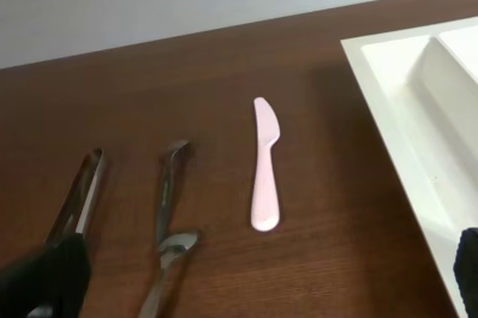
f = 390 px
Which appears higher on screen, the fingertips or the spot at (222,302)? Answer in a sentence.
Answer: In the picture, the fingertips appear higher than the spot at (222,302).
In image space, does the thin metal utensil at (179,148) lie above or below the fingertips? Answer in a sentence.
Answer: The thin metal utensil at (179,148) appears above the fingertips in the frame.
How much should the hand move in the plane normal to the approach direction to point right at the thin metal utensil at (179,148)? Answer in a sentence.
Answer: In the end effector's frame, pointing the fingers straight at the thin metal utensil at (179,148) calls for a shift of 9.5 centimetres left and 12.7 centimetres down.
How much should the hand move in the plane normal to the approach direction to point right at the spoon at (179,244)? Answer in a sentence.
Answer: Aligning the claw with the spoon at (179,244) in the end effector's frame takes 7.2 centimetres left and 14.4 centimetres down.
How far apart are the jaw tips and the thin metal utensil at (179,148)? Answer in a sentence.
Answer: It measures 30.4 centimetres.
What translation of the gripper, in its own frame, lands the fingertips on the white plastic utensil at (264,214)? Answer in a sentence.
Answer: You'd move 0.8 centimetres left, 13.1 centimetres down and 16.6 centimetres forward.
